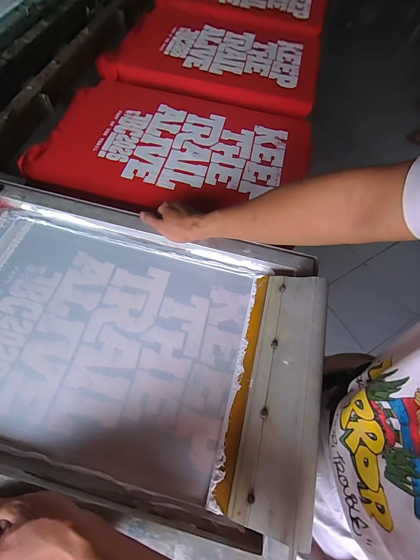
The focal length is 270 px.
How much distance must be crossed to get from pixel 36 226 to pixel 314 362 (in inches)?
21.87

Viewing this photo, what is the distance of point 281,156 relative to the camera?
66.5cm

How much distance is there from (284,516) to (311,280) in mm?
319

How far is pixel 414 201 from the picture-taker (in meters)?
0.236

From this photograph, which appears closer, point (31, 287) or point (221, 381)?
point (221, 381)

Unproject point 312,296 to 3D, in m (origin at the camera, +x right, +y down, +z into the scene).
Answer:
(0.167, 0.027, 0.440)

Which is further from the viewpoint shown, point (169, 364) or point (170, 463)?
point (169, 364)

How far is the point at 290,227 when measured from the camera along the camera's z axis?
348 mm

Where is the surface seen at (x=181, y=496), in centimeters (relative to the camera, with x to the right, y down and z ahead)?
(-3.8, 28.5, 35.7)

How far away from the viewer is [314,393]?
366 millimetres

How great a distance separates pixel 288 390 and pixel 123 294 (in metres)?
0.310

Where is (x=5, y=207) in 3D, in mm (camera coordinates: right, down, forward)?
(-407, -144, 539)

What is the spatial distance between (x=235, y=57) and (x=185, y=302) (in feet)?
2.736

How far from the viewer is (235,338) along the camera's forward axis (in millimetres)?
456

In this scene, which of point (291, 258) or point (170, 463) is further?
point (291, 258)

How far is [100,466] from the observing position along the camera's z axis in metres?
0.367

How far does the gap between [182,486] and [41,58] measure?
112.9 cm

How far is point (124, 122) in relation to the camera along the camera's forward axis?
68.2 cm

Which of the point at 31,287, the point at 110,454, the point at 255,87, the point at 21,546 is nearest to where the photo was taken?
the point at 21,546

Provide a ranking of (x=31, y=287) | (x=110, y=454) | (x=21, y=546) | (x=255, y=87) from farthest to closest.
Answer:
(x=255, y=87), (x=31, y=287), (x=110, y=454), (x=21, y=546)

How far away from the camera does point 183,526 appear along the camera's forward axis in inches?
13.39

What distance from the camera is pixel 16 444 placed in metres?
0.370

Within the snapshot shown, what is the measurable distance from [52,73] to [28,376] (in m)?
0.711
